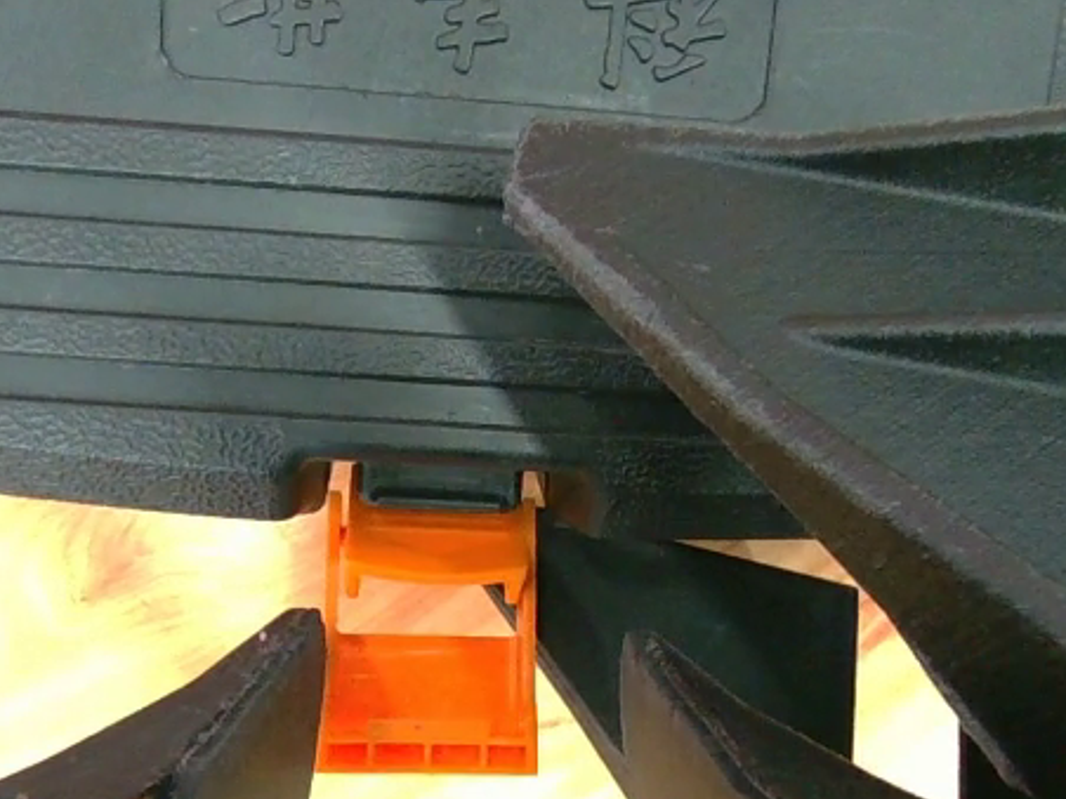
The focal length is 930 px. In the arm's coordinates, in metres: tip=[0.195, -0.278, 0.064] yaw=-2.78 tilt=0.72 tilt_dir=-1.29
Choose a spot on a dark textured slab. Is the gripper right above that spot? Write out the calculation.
Dark textured slab: at (935, 307)
Going straight down, the gripper lands at: (472, 641)
Offset right in the picture ≈ 0.038 m
Offset up in the picture ≈ 0.049 m
Picture right, in the arm's axes = (cos(yaw), sin(yaw)) = (cos(-2.78), sin(-2.78)) = (-0.935, -0.354)
Picture up, in the arm's axes = (-sin(yaw), cos(yaw)) = (0.354, -0.935)
Move = offset right · picture right + offset up · picture up = 0.038 · (-0.935, -0.354) + 0.049 · (0.354, -0.935) = (-0.018, -0.059) m
Target = tip + move = (0.195, -0.278) + (-0.018, -0.059) = (0.177, -0.337) m
Distance to move = √((-0.018)² + (-0.059)²) = 0.062 m
Lined up (within 0.02 m)? 0.062 ≥ 0.02, so no
